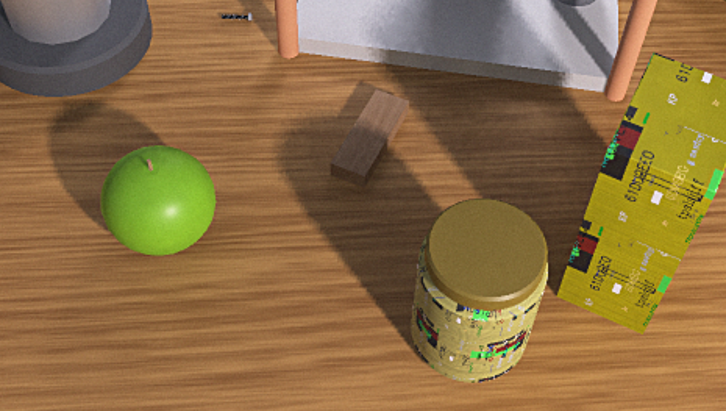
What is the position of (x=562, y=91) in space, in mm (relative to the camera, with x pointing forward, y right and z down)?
(834, 175, -100)

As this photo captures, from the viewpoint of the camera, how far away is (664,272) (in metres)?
0.631

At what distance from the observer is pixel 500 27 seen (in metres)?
0.853

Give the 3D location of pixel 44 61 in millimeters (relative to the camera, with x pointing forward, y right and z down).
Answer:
(795, -253, -115)

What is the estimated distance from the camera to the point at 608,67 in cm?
82.7

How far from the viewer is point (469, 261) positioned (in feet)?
1.962

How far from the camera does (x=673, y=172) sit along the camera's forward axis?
0.561m

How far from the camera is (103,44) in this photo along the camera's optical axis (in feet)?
2.648

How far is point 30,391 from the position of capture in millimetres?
669

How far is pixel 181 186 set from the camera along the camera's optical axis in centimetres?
68.5

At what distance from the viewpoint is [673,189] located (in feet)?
1.866
